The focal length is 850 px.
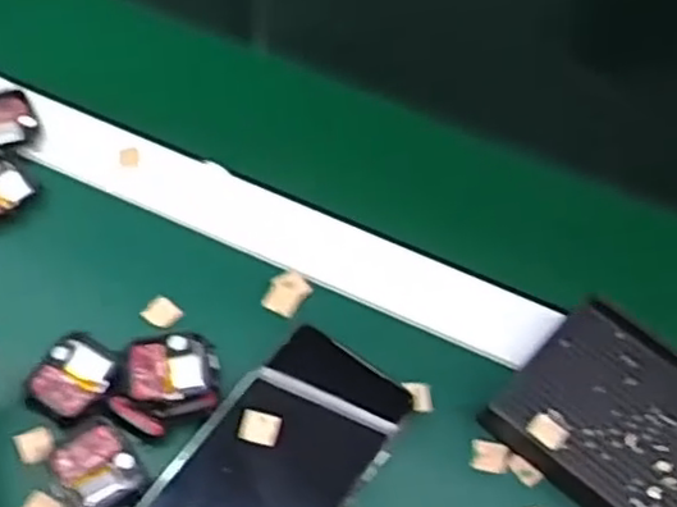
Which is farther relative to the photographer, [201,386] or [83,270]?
[83,270]

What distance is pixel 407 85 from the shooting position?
3.649 ft

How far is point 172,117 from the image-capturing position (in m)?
0.584

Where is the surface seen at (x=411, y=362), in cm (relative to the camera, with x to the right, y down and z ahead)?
(3.8, 6.0, 45.8)

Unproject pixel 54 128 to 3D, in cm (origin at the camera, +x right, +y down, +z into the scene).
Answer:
(-16.8, -7.2, 50.6)

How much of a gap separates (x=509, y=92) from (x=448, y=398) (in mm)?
624

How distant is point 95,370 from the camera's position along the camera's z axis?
0.420 meters

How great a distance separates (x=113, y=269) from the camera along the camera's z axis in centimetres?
47.2

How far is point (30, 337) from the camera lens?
451mm

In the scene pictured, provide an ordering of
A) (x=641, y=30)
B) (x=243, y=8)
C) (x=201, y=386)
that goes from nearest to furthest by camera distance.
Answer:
(x=201, y=386) → (x=641, y=30) → (x=243, y=8)

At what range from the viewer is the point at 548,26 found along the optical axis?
0.930 m

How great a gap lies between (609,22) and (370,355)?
1.756 ft

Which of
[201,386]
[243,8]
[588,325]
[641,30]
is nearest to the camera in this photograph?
[201,386]

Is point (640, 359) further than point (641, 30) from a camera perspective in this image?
No

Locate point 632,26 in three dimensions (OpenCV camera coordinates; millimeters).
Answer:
(259, -197, 838)

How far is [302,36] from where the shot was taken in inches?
46.06

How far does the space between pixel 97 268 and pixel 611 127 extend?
0.589 m

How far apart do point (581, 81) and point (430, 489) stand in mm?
597

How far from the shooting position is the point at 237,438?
0.412 m

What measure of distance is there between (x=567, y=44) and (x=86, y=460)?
691mm

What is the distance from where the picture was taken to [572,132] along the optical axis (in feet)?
3.072

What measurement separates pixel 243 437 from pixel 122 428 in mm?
62

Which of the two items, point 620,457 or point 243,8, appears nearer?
point 620,457
